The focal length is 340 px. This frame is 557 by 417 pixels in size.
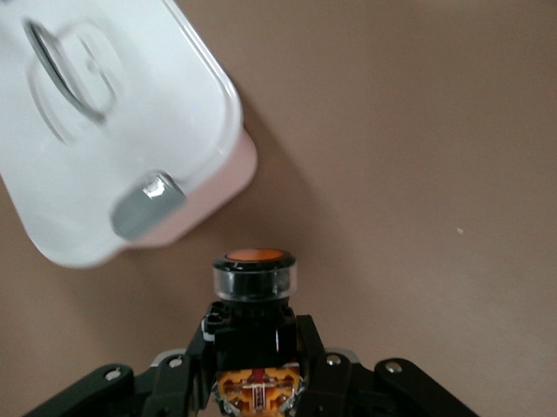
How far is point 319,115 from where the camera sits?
1.383 ft

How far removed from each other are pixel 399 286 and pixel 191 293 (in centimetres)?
25.3

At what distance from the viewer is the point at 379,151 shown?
0.396m

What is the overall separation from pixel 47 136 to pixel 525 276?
49.8 cm

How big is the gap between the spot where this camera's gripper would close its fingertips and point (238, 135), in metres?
0.175

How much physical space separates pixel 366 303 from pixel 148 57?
0.336m

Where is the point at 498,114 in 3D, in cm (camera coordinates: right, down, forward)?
(24.1, -10.6, 37.0)

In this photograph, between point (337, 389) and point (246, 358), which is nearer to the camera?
point (337, 389)

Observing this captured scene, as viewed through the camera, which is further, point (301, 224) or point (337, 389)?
point (301, 224)

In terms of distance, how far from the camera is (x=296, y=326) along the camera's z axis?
0.135 meters

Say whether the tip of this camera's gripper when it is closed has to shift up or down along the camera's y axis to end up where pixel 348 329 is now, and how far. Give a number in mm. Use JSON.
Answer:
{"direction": "down", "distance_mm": 74}

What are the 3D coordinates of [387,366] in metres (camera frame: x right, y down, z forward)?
(0.034, 0.050, 0.108)

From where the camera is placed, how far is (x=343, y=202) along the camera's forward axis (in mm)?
398

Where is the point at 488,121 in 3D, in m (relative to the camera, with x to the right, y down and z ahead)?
(0.232, -0.099, 0.372)

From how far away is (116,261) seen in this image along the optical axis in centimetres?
46.3

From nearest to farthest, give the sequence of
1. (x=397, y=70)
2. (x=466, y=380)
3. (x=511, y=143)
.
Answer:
(x=466, y=380)
(x=511, y=143)
(x=397, y=70)

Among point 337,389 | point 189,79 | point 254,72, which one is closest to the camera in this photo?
point 337,389

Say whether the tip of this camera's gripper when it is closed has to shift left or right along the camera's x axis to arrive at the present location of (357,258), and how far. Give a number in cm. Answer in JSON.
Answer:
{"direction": "right", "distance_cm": 9.8}

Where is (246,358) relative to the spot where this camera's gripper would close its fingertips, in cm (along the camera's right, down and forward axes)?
(-0.2, -0.2, -3.3)

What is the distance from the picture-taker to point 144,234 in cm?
29.1

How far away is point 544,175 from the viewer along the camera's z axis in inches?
13.79

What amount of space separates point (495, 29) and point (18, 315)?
0.737m

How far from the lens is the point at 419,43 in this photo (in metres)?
0.404

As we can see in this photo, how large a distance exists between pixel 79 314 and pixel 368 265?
1.302 ft

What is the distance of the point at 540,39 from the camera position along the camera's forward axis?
37.1cm

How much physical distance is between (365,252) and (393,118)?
0.531 feet

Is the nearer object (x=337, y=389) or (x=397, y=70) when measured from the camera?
(x=337, y=389)
